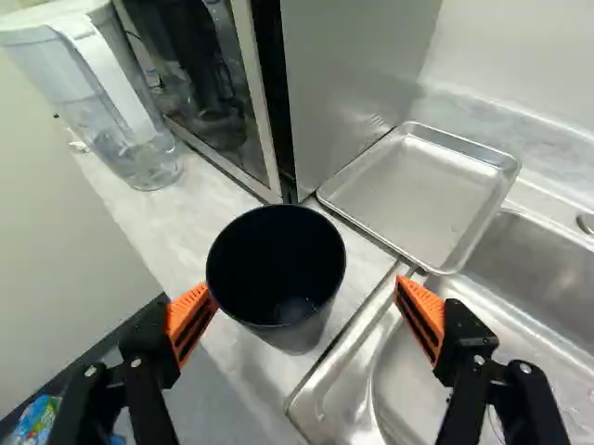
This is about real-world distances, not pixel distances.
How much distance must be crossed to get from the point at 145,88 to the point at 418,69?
46.5 cm

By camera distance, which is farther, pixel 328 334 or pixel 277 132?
pixel 328 334

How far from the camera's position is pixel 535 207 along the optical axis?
36.8 centimetres

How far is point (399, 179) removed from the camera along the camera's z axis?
0.422 m

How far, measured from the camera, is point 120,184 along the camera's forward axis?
0.448 meters

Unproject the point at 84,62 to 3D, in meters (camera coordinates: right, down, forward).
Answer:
(-0.235, -0.180, 0.223)

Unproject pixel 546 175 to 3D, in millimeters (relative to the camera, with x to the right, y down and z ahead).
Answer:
(451, -105, 401)

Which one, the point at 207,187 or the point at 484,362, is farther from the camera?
the point at 207,187

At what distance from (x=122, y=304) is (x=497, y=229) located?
4.533 ft

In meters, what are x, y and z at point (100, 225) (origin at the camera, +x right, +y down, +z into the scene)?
(-0.707, -0.021, 0.751)

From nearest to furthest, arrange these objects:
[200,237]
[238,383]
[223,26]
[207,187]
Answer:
[223,26]
[238,383]
[200,237]
[207,187]

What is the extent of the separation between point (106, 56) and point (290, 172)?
0.233 metres

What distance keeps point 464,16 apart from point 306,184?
41.0 centimetres

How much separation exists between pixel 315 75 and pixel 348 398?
34.0 cm

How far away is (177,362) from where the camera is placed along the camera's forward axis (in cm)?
12.2

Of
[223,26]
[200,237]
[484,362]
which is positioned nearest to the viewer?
[484,362]

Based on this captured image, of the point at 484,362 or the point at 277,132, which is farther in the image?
the point at 277,132

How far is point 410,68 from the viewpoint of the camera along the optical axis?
0.379 metres

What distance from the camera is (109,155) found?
35.8 cm

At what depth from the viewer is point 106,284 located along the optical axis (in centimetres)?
89.1

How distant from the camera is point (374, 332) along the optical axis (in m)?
0.266

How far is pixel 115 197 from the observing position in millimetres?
428

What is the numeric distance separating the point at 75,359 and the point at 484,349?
1525mm
